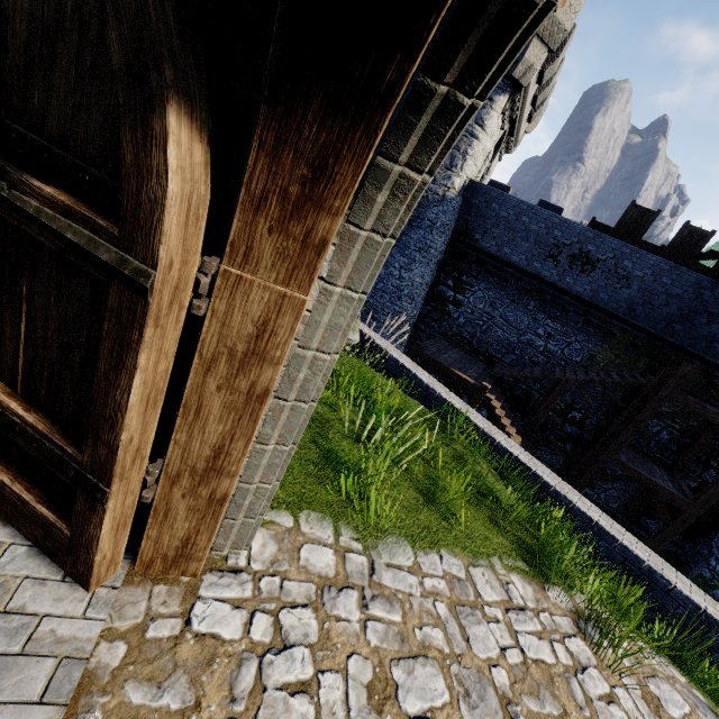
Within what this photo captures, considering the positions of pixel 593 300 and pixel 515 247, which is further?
pixel 515 247

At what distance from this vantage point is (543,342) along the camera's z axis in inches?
674

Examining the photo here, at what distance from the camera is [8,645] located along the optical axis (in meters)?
1.85

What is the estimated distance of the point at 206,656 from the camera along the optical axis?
2.17 meters

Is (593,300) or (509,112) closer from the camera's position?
(593,300)

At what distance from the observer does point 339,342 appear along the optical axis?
2.09m

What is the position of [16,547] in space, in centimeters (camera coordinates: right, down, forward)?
(-211, 116, 221)

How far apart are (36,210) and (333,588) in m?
3.01

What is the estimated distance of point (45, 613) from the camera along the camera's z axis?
6.60 feet

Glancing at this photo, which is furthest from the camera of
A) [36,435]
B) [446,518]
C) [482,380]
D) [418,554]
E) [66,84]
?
[482,380]

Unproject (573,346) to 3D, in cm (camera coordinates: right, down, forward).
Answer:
(985, -59, 1655)

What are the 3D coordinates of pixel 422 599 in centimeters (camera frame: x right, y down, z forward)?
(55, 210, 314)

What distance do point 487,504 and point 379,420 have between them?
1.88m

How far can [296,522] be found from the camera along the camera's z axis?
127 inches

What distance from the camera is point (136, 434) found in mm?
1735

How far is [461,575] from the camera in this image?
11.7ft

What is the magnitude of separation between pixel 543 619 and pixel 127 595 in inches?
143

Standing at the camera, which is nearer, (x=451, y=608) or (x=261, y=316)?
(x=261, y=316)

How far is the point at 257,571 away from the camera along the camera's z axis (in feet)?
8.95

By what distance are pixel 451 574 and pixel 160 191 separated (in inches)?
152

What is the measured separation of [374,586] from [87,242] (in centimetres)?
312

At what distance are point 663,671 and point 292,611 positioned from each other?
4.05m

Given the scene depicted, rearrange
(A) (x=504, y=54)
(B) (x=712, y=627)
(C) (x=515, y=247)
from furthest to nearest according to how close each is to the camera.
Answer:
(C) (x=515, y=247), (B) (x=712, y=627), (A) (x=504, y=54)
